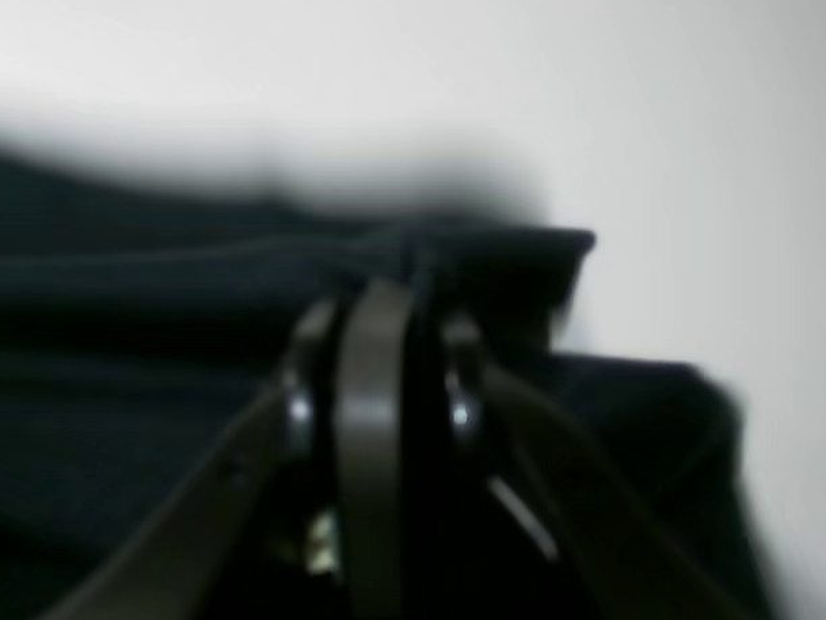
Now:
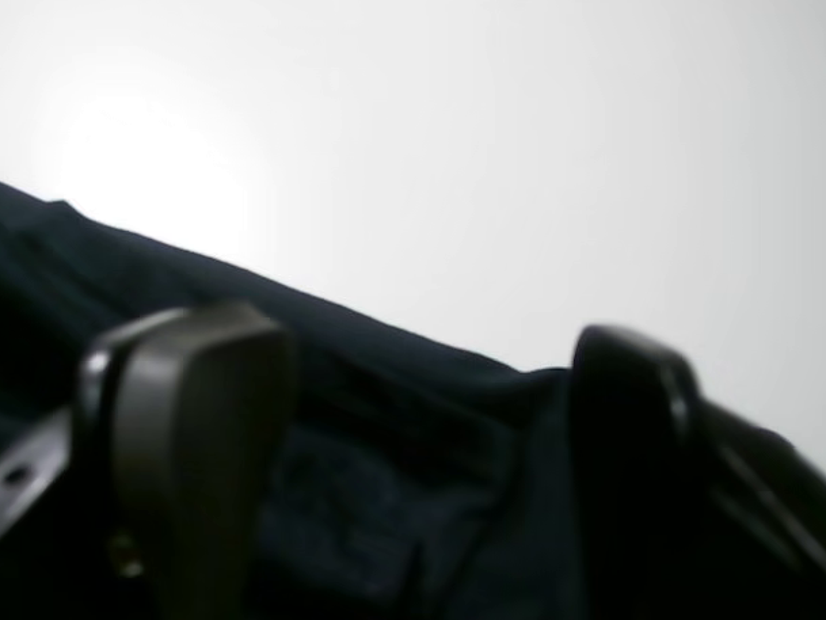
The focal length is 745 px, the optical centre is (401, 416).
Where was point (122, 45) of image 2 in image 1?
out of view
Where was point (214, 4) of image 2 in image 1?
out of view
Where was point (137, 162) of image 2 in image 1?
out of view
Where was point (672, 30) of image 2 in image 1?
out of view
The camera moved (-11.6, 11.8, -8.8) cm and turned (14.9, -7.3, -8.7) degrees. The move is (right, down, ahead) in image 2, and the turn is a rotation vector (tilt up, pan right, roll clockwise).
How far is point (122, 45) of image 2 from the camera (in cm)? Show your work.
In image 1: out of view, so can't triangulate
Estimated depth ≈ 34.0 cm
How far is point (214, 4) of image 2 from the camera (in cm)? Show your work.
In image 1: out of view, so can't triangulate
Estimated depth ≈ 35.8 cm
